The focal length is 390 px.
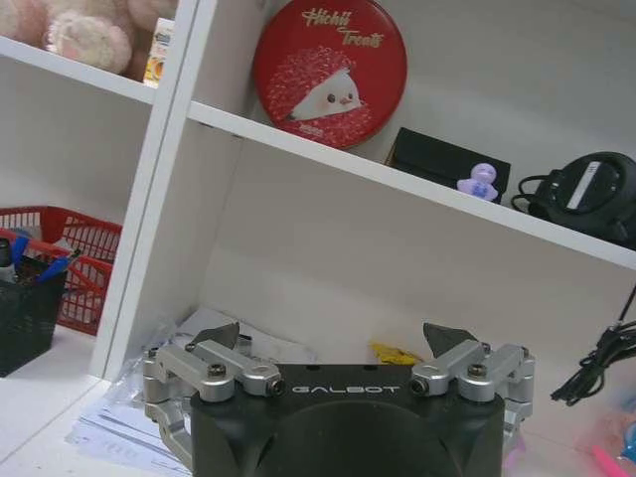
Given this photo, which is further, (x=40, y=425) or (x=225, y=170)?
(x=225, y=170)

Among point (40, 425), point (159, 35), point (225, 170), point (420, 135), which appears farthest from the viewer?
point (225, 170)

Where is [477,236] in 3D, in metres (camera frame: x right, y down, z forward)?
(0.272, -0.009, 0.640)

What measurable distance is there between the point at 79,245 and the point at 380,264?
525mm

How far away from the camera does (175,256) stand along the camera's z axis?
20.47 inches

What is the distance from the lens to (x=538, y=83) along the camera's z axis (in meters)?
0.596

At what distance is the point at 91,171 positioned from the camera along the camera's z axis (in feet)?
2.207

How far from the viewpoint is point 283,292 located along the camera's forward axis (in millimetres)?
687

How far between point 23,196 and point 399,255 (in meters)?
0.675

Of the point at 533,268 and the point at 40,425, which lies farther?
the point at 533,268

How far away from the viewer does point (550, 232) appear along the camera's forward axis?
401 millimetres

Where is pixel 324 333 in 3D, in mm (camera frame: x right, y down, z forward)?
(20, 163, 693)

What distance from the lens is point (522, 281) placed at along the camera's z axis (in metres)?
0.646

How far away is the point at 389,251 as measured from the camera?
0.658 meters

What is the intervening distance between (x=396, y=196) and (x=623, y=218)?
305 mm

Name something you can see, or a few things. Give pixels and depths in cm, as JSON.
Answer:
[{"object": "red tin", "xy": [330, 73], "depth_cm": 54.5}]

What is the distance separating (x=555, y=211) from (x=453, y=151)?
0.503 feet

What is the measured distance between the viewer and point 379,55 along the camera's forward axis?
537mm
